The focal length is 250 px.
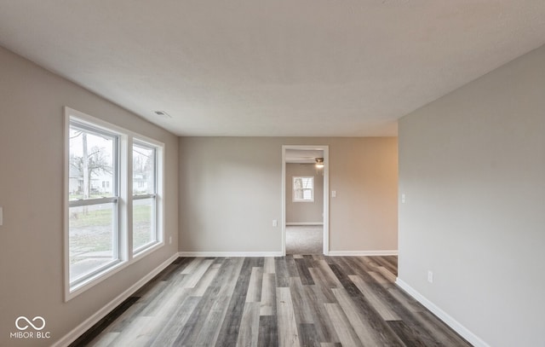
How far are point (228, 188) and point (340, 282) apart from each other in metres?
2.59

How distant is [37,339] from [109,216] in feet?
4.30

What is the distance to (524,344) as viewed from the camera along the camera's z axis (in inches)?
70.4

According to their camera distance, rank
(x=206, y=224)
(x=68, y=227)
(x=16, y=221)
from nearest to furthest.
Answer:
(x=16, y=221) → (x=68, y=227) → (x=206, y=224)

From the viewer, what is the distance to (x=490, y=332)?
2.06m

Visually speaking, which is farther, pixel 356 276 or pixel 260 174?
pixel 260 174

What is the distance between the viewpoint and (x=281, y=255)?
193 inches

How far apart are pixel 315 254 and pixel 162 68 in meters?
4.27

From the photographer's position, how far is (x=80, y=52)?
1.73 m

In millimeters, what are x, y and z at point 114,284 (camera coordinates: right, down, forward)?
(-1795, 1258, 2859)

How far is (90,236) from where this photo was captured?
262 centimetres

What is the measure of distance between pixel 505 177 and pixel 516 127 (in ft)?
1.25

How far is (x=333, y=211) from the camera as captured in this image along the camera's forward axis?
4.93 metres

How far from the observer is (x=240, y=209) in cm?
494

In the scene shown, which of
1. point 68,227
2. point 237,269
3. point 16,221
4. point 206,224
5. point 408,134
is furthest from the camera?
point 206,224

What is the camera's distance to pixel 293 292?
3262 millimetres

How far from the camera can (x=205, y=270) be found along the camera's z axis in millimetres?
4090

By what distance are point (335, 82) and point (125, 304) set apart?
3314 mm

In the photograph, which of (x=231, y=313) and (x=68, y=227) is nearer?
(x=68, y=227)

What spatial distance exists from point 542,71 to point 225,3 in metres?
2.08

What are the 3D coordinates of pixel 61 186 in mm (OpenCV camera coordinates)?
(-1799, 109, 2148)

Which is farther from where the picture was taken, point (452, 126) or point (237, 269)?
point (237, 269)

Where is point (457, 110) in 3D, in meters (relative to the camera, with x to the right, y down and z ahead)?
(1.81, -0.61, 2.46)
